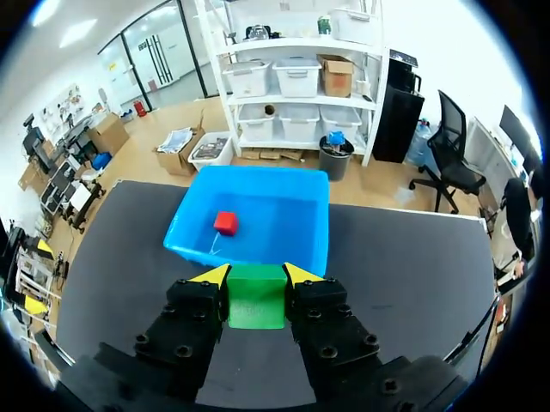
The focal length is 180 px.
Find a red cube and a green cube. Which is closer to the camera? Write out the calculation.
Red cube: pixel (226, 223), depth ≈ 28.6 cm
Green cube: pixel (254, 285), depth ≈ 8.8 cm
Comparison: 8.8 < 28.6
Closer to the camera: green cube
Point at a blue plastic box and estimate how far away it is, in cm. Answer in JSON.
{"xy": [279, 203], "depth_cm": 33.0}
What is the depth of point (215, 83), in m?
2.779
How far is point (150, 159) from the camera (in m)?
1.793
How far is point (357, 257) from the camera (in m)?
0.251
